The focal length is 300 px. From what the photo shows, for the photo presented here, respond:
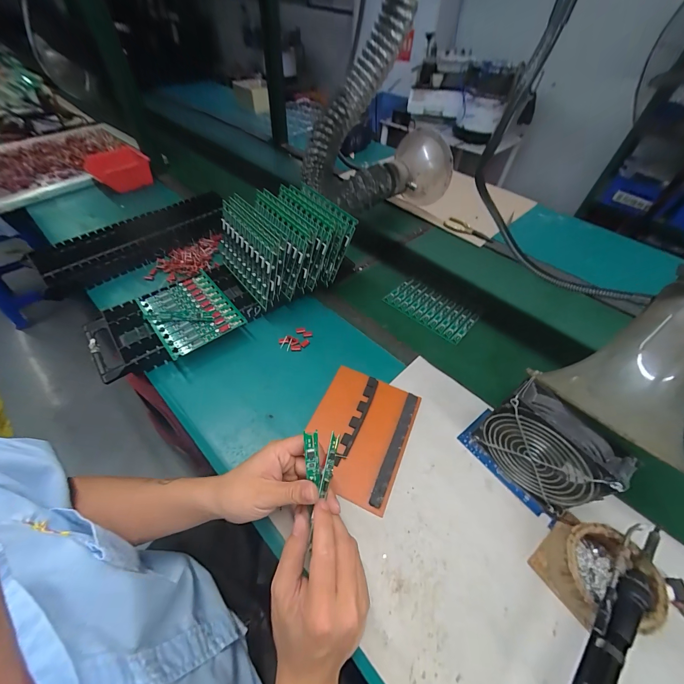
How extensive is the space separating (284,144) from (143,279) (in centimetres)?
71.1

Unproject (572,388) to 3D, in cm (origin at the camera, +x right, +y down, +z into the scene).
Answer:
(25.2, 5.1, 32.9)

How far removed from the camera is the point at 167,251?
0.61m

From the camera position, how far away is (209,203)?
717 mm

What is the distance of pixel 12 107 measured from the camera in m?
0.93

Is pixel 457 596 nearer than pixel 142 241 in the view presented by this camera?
Yes

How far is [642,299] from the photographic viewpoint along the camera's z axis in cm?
35.2

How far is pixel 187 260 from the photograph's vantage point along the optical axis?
0.59 meters

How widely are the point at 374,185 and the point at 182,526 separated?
67.0 centimetres

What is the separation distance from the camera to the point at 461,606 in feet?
1.00

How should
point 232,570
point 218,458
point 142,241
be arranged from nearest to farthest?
point 218,458 < point 232,570 < point 142,241

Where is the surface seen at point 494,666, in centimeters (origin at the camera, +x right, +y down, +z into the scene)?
(14.0, 29.9, 27.7)

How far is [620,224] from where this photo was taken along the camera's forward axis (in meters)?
1.57

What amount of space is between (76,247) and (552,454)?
84.8 centimetres

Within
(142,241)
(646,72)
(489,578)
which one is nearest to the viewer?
(489,578)

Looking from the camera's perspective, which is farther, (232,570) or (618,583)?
(232,570)

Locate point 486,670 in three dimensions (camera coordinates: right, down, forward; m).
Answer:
(0.132, 0.301, 0.276)

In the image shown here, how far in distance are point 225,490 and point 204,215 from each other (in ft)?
2.06

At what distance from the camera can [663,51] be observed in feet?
4.19

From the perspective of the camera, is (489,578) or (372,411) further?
(372,411)

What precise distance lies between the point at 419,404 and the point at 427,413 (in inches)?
0.72

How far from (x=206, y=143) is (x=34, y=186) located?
0.48 m

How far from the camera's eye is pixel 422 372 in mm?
478
